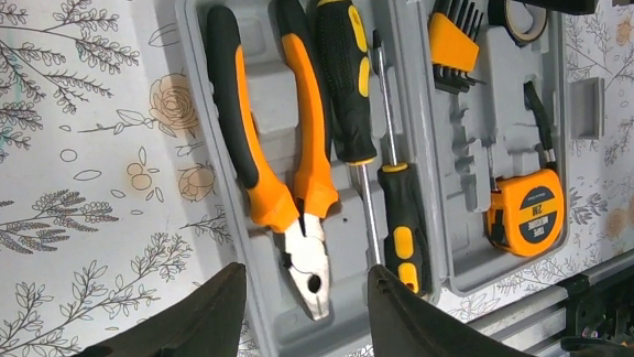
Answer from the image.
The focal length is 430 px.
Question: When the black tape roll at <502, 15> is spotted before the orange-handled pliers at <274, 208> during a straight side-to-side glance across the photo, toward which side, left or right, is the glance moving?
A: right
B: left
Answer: B

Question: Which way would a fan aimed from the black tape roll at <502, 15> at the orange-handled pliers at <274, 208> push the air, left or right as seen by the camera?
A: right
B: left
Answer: B

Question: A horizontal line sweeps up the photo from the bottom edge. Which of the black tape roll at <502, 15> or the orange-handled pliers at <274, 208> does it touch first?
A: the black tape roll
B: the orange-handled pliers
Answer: B

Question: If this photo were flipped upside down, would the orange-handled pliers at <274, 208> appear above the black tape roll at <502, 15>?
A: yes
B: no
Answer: A

